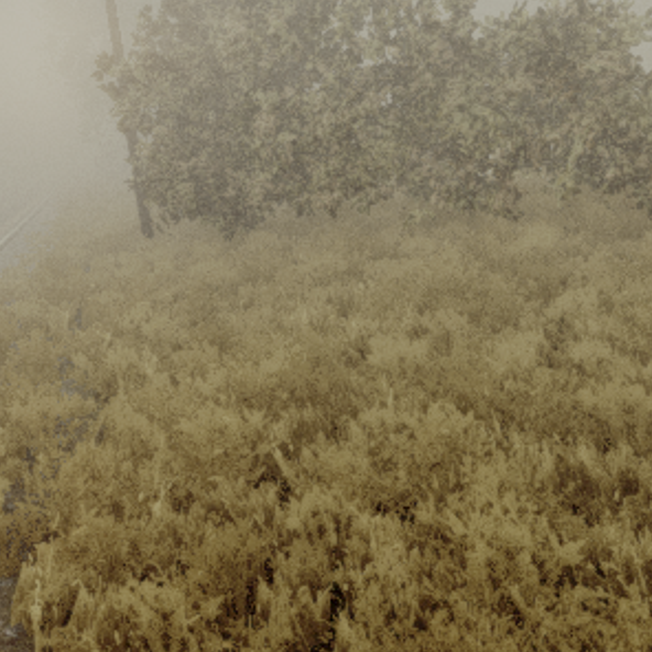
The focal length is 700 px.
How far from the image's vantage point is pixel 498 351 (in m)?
6.65

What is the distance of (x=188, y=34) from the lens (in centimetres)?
1463

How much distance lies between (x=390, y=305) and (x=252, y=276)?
3290mm

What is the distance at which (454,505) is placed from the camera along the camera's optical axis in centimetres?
396

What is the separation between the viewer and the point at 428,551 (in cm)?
427

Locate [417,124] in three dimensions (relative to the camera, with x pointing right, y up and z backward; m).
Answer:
(1.51, 3.37, -11.62)

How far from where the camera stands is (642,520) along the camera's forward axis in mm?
4491

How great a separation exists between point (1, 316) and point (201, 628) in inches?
296

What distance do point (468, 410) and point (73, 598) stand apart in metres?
3.02

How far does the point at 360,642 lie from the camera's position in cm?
372

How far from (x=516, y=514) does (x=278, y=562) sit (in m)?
1.33

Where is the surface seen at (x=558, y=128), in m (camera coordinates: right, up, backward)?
(3.64, 3.18, -11.43)

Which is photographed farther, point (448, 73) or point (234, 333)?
point (448, 73)

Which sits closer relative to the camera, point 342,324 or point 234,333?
point 342,324

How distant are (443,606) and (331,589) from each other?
0.88m

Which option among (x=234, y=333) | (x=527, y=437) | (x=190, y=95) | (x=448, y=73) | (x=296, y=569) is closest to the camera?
(x=296, y=569)

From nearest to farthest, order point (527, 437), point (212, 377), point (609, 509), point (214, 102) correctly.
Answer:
point (609, 509), point (527, 437), point (212, 377), point (214, 102)

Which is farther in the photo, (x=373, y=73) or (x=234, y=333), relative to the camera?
(x=373, y=73)

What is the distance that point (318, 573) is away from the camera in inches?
177

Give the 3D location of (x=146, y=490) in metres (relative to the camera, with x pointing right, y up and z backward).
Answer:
(-1.31, -1.14, -5.26)

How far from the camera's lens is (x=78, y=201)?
29.2 m

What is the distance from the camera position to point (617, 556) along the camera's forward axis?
163 inches
